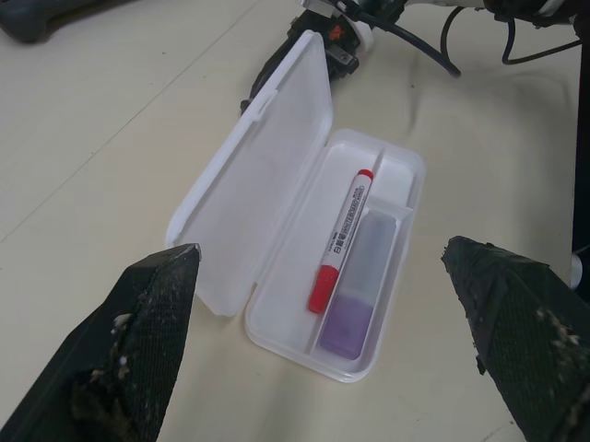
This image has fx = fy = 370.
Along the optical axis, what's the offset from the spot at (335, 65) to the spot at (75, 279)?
approx. -2.9 inches
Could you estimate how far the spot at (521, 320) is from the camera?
approx. 2.8 inches
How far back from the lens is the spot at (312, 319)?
approx. 9.6 inches
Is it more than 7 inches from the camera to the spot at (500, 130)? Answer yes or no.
yes
